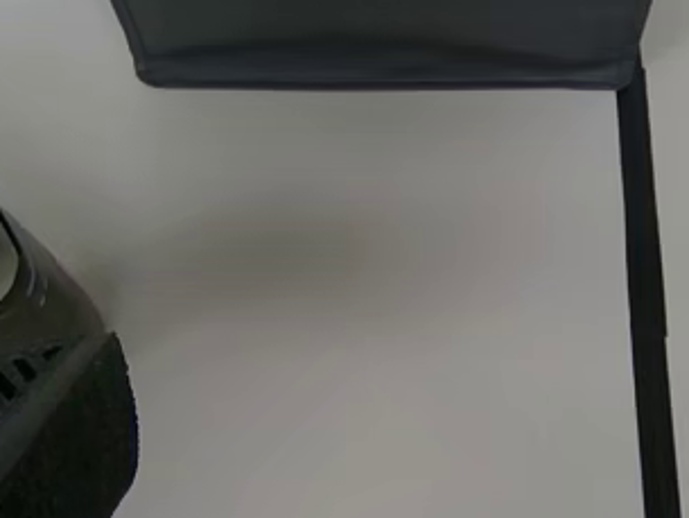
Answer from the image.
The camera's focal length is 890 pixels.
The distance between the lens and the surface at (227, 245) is 501 mm.
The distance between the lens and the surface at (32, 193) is 530 mm.
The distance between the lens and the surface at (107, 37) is 579 mm.
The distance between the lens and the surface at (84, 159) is 537 mm.
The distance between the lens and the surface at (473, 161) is 510 mm.
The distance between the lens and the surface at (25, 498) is 93 mm.
